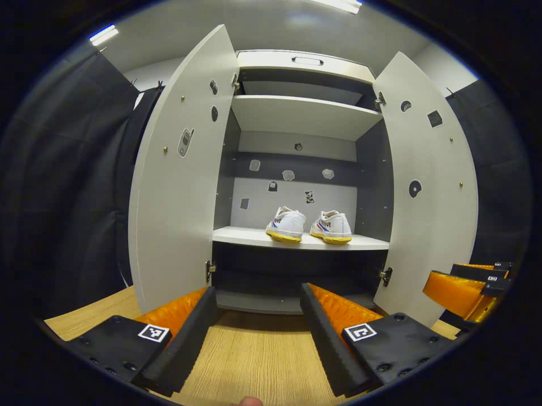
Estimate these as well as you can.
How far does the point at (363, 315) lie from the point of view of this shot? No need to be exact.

3 in

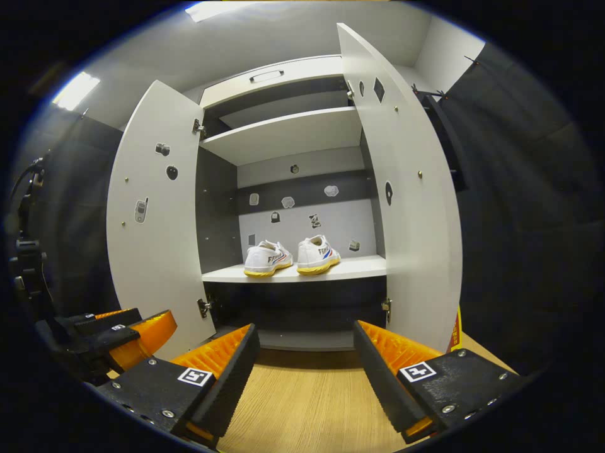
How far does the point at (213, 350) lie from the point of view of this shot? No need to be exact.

4 in

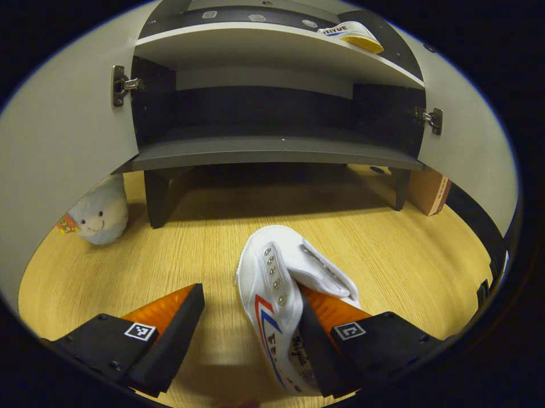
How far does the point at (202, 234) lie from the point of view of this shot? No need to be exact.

9 in

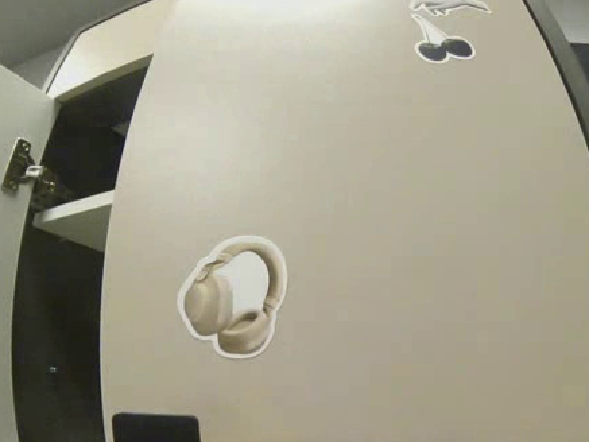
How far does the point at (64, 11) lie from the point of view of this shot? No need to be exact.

81 in

